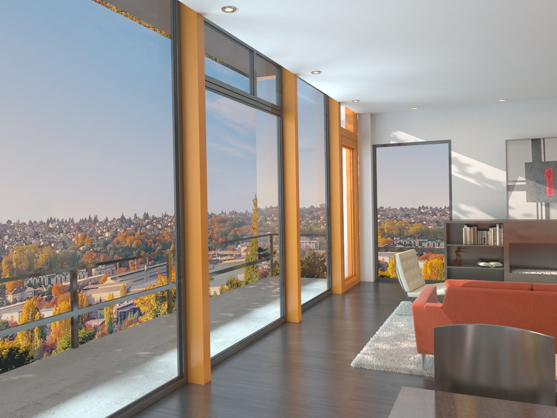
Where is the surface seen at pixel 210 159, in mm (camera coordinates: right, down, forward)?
(-646, -435, 4603)

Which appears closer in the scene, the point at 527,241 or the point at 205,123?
the point at 205,123

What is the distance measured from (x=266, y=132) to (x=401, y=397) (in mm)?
4156

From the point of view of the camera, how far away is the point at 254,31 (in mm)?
4546

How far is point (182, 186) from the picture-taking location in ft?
13.5

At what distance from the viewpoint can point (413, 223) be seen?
8.91 m

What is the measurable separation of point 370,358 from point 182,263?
2.01m

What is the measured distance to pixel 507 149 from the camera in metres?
8.05

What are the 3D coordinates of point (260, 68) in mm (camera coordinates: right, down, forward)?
(-213, -1595, 5642)

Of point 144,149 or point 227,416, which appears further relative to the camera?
point 144,149

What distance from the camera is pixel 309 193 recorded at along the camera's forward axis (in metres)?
7.15

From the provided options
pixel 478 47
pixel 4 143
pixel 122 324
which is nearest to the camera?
pixel 4 143

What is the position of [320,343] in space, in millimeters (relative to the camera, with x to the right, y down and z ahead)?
(450, 1494, 5212)

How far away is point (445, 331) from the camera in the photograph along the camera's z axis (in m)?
2.18

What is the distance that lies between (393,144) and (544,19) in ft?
15.3

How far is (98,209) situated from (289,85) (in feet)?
11.5

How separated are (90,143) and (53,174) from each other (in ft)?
1.23

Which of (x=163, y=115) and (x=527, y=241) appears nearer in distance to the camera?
(x=163, y=115)

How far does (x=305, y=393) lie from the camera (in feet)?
12.7

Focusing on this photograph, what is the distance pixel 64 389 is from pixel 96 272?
0.74 meters

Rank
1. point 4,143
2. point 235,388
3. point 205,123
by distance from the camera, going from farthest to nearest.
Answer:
point 205,123 → point 235,388 → point 4,143

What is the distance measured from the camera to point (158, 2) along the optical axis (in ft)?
12.8

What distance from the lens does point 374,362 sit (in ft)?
14.6
